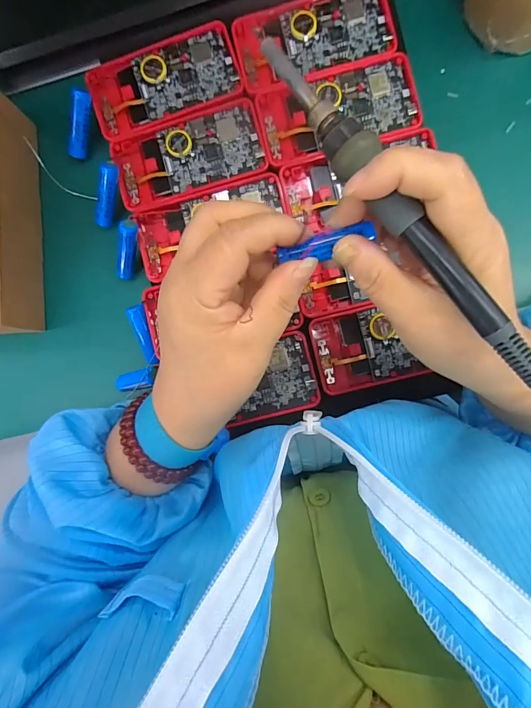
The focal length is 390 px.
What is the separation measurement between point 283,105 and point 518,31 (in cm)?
18.5

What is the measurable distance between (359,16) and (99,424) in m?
0.367

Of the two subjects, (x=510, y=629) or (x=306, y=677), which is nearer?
(x=510, y=629)

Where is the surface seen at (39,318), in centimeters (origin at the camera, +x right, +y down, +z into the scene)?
(-19.8, -3.1, 33.8)

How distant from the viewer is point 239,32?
315 mm

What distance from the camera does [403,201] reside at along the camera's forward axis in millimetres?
164

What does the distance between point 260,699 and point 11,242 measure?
340mm

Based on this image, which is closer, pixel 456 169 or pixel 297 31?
pixel 456 169

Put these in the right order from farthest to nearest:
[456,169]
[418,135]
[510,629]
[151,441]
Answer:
[418,135], [151,441], [456,169], [510,629]

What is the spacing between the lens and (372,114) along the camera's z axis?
1.007ft

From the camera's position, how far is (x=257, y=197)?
31.4cm

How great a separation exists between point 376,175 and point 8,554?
29.6 cm

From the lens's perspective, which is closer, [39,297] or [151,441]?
[151,441]

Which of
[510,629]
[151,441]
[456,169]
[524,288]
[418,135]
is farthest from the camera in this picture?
[524,288]

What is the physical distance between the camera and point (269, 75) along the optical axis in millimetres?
318

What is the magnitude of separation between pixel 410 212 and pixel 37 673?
279mm

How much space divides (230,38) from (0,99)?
18.8 cm

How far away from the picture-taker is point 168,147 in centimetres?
31.7

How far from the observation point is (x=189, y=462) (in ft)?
0.783

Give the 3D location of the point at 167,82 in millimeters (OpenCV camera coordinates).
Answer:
(-81, -224, 318)

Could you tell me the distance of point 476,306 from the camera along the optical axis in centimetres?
16.4

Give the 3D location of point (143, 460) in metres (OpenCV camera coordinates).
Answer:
(-0.069, 0.061, 0.220)

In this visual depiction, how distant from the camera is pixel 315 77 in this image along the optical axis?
0.309 m
